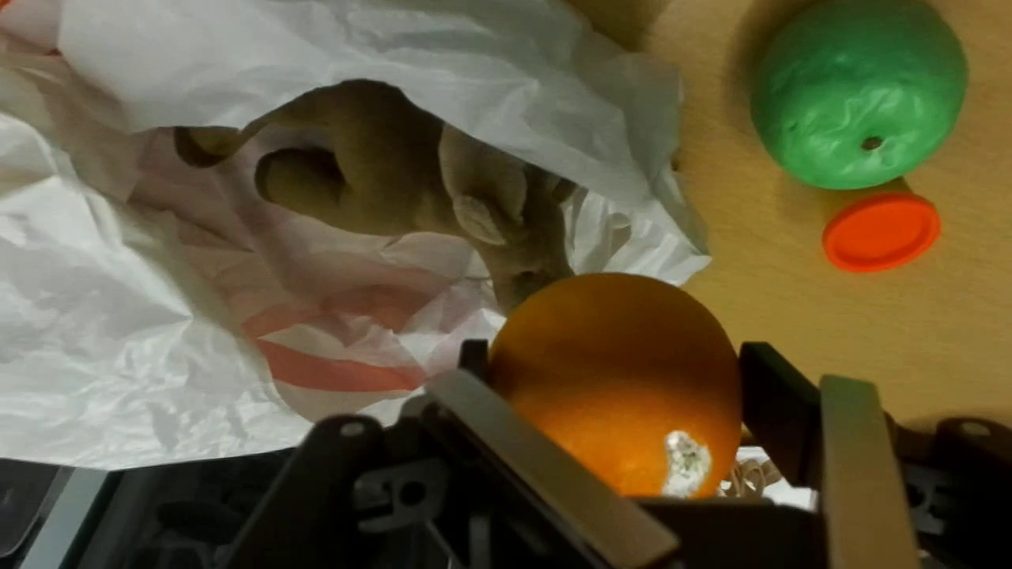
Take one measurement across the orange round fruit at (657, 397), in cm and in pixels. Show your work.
True size ≈ 6.4 cm
Opposite edges: (531, 297), (734, 458)
Size in the image = √((734 − 531)² + (458 − 297)²) = 259 px
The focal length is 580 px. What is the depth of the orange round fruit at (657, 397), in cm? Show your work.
Distance = focal length × true size / size in the image = 580 × 6.4 / 259 = 14.3 cm
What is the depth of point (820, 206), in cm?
34.5
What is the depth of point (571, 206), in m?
0.305
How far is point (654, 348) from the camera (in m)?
0.137
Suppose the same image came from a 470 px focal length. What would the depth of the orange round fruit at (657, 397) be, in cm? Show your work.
Distance = focal length × true size / size in the image = 470 × 6.4 / 259 = 11.6 cm
